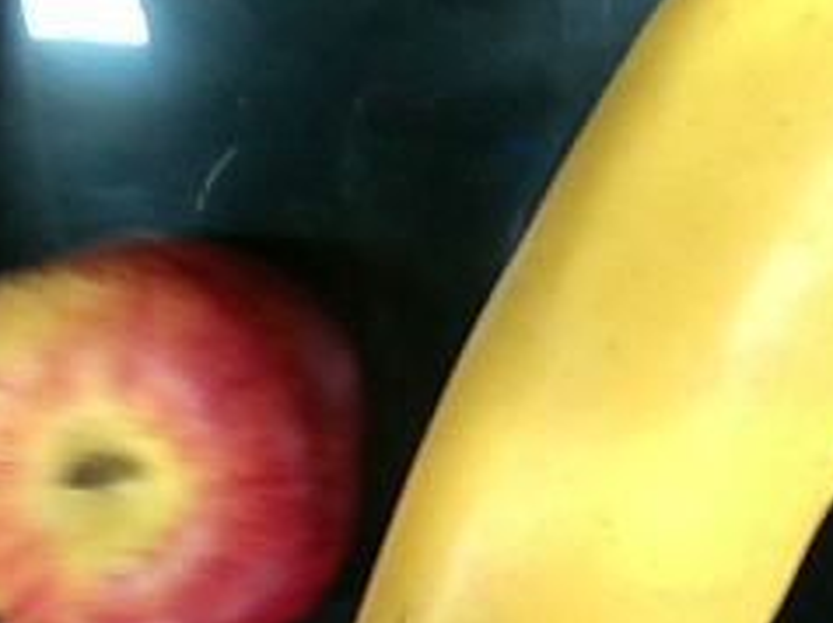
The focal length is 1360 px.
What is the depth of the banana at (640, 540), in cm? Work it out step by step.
Real size ≈ 3.7 cm
Edge pixels: (419, 456), (782, 594)
Apparent size = √((782 − 419)² + (594 − 456)²) = 388 px
Distance from the camera = focal length × real size ÷ apparent size = 1360 × 3.7 ÷ 388 = 13.0 cm
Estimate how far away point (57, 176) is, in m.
0.259
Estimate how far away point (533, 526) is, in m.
0.121
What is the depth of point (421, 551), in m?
0.126
